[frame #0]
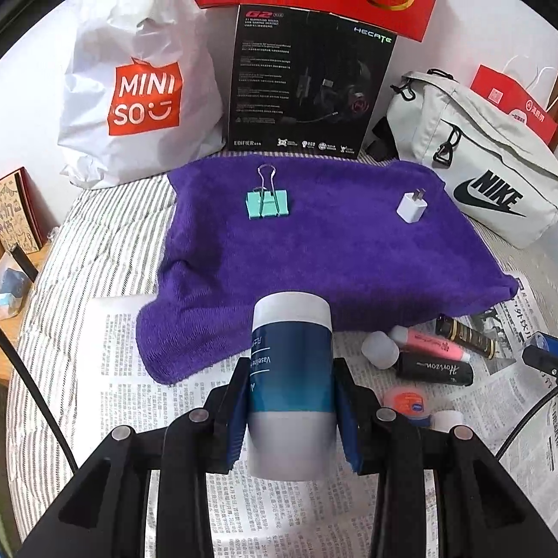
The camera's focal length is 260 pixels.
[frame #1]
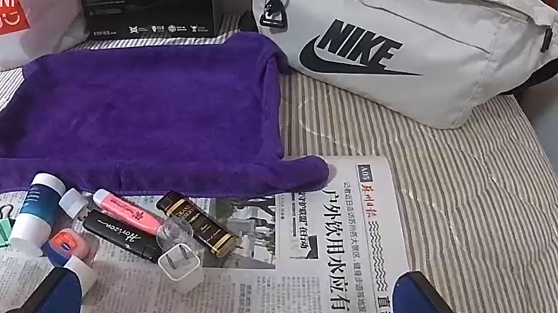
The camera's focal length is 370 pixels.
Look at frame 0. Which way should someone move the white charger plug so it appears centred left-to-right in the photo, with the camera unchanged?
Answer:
left
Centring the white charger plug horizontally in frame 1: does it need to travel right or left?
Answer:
right
